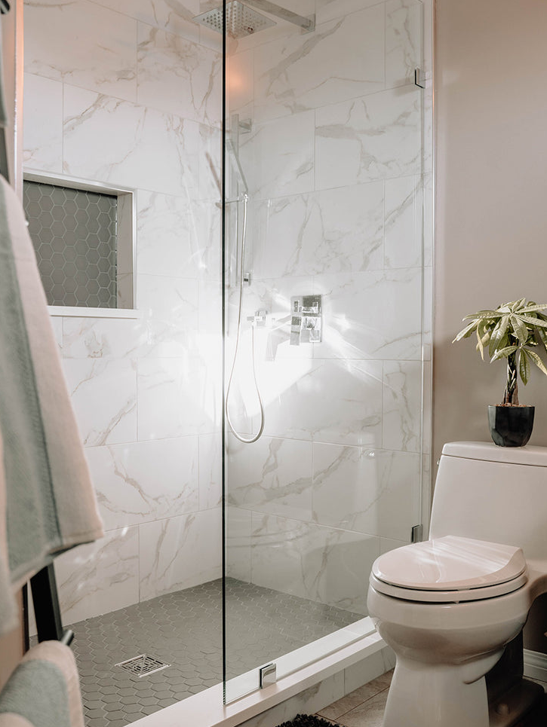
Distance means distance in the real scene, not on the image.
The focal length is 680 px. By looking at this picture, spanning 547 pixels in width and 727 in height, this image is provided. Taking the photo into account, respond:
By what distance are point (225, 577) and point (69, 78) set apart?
6.45ft

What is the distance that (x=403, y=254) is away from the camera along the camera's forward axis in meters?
2.46

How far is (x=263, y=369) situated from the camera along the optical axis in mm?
2039

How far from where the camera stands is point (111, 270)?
2.90 meters

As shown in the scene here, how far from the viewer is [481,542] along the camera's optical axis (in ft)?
6.85

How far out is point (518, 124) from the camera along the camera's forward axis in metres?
2.31

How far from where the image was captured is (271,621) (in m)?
2.04

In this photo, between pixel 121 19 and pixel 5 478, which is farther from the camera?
pixel 121 19

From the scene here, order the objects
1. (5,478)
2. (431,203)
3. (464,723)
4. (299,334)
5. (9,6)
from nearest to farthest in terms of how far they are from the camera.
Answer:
(5,478), (9,6), (464,723), (299,334), (431,203)

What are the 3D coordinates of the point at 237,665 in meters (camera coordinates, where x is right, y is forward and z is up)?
(-0.10, 1.92, -0.86)

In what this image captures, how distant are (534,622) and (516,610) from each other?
0.57 metres

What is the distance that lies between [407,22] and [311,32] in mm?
536

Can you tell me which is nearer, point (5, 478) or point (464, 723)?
point (5, 478)

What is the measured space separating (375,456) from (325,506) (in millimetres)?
289

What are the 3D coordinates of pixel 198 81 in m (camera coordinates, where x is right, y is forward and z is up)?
(-0.35, 3.15, 1.31)

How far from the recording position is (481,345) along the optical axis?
2198mm

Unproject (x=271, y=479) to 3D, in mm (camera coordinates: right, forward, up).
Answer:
(-7, 2055, -354)

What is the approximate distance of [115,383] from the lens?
2804 millimetres

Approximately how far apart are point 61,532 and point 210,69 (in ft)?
9.59

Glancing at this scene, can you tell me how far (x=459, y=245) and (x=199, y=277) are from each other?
1247 millimetres

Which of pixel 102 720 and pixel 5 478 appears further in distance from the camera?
pixel 102 720

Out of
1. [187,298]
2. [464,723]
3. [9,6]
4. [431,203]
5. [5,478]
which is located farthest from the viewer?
[187,298]

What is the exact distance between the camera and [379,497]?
2386 mm
